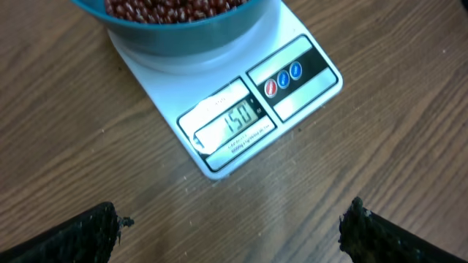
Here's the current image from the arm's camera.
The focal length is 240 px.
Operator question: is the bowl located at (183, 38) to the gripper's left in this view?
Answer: yes
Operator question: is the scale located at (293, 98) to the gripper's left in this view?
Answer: no
